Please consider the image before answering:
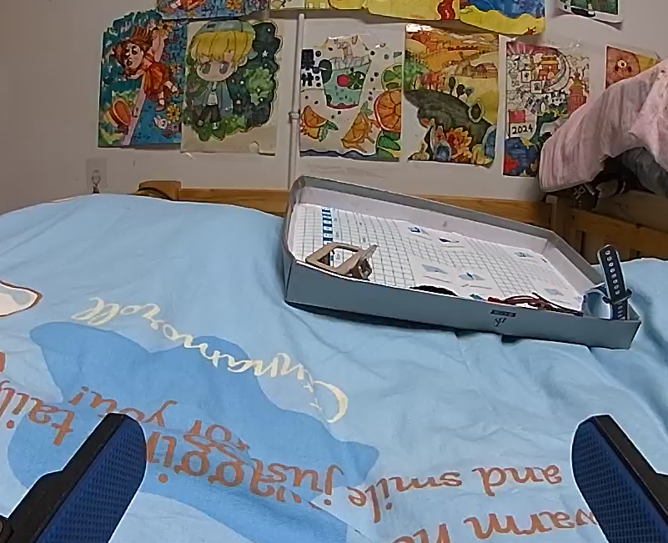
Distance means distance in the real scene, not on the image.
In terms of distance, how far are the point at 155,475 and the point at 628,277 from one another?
58.1 centimetres

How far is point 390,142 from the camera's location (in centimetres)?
129.6

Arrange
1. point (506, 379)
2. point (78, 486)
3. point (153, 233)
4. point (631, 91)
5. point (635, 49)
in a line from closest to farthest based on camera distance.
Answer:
1. point (78, 486)
2. point (506, 379)
3. point (153, 233)
4. point (631, 91)
5. point (635, 49)

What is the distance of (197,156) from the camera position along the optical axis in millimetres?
1300

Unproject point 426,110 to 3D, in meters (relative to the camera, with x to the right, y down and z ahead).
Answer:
(0.237, -0.418, 1.277)

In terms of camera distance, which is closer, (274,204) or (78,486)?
(78,486)

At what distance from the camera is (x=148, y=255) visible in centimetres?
41.7

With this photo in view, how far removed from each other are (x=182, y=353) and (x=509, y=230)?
1.613 feet

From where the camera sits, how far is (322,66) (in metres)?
1.249

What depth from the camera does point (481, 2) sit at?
1205mm

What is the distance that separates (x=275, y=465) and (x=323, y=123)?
113.8 centimetres

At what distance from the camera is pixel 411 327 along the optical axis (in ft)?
1.392

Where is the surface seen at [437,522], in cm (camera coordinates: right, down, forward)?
(4.6, 11.6, 21.3)

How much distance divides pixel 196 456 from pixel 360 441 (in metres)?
0.102

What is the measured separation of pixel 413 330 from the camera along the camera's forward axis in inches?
16.59

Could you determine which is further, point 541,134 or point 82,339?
point 541,134

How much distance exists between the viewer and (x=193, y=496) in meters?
0.195

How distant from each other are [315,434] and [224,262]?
0.189 m

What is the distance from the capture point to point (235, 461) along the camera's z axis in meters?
0.230

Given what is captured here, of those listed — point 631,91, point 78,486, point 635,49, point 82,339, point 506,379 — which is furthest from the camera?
point 635,49

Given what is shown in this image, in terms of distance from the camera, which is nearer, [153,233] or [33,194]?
[153,233]

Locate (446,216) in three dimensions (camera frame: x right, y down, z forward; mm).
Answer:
(144, -71, 648)

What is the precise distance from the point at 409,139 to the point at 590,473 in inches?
49.87
